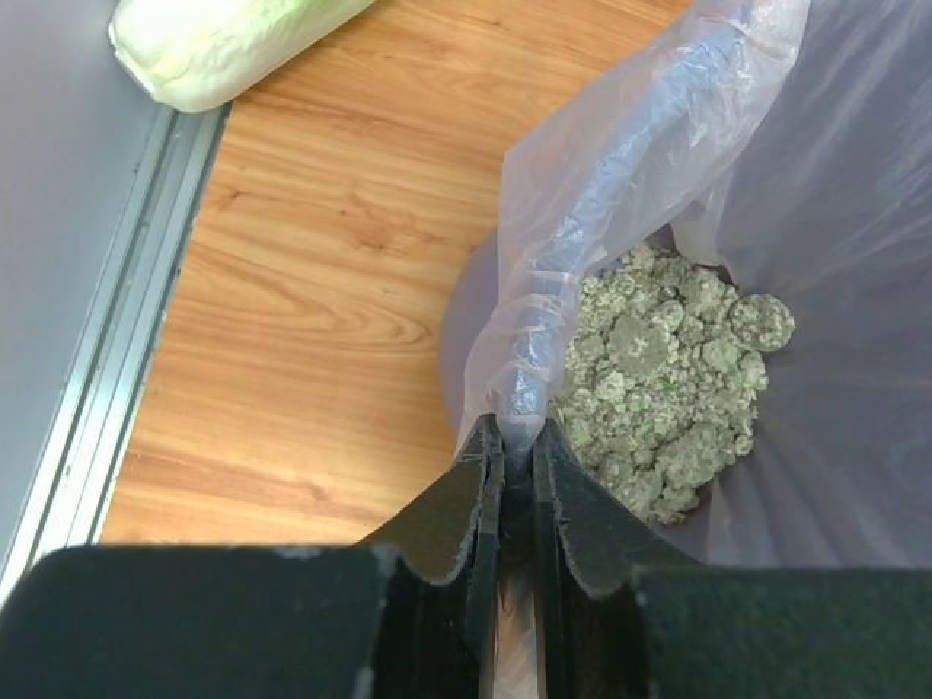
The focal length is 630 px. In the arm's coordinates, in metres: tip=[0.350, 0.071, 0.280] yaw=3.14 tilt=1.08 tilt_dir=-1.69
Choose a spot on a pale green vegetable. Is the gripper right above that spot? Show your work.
Pale green vegetable: at (210, 44)
Spot straight below the gripper: (433, 456)
Error right in the picture ≈ -0.139 m
Error up in the picture ≈ 0.228 m
Picture right, in the arm's axes = (cos(yaw), sin(yaw)) = (cos(3.14), sin(3.14)) = (-1.000, 0.002)
Picture up, in the arm's axes = (-sin(yaw), cos(yaw)) = (-0.002, -1.000)
Move = error right × picture right + error up × picture up = -0.139 × (-1.000, 0.002) + 0.228 × (-0.002, -1.000) = (0.139, -0.228) m
New position = tip + move = (0.350, 0.071) + (0.139, -0.228) = (0.489, -0.157) m
Distance to move = √(0.139² + (-0.228)²) = 0.267 m
Lined up (within 0.02 m)? 0.267 ≥ 0.02, so no
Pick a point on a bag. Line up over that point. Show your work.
Bag: at (597, 191)
Spot straight below the gripper: (433, 456)
Error right in the picture ≈ 0.008 m
Error up in the picture ≈ 0.045 m
Picture right, in the arm's axes = (cos(yaw), sin(yaw)) = (cos(3.14), sin(3.14)) = (-1.000, 0.002)
Picture up, in the arm's axes = (-sin(yaw), cos(yaw)) = (-0.002, -1.000)
Move = error right × picture right + error up × picture up = 0.008 × (-1.000, 0.002) + 0.045 × (-0.002, -1.000) = (-0.008, -0.045) m
New position = tip + move = (0.350, 0.071) + (-0.008, -0.045) = (0.342, 0.026) m
Distance to move = √((-0.008)² + (-0.045)²) = 0.046 m
Lined up to begin with (within 0.02 m)? 0.046 ≥ 0.02, so no
